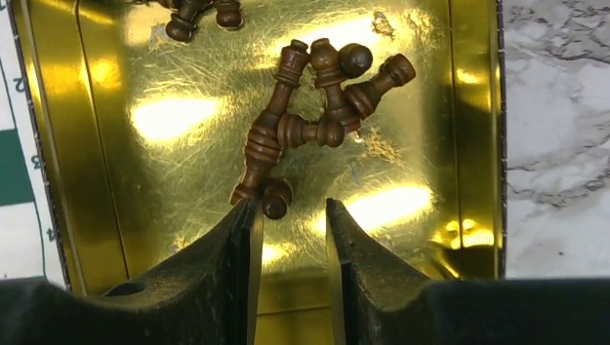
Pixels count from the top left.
Taking depth into account, pixel [158, 149] and pixel [424, 130] are 0.13 m apart.
Pixel [161, 32] appears at a camera distance of 0.19 m.
Pixel [144, 235] is at a depth of 0.21 m.
Pixel [191, 133] lies at a distance from pixel [336, 150] of about 0.07 m.
Seen from the camera, pixel [158, 149] lies at a depth of 0.20 m.
Along the camera's viewing axis, pixel [424, 130] is 0.20 m out.
The estimated depth of pixel [191, 133] from the camera is 0.20 m.
In camera coordinates, pixel [403, 343] has a depth of 0.04 m.
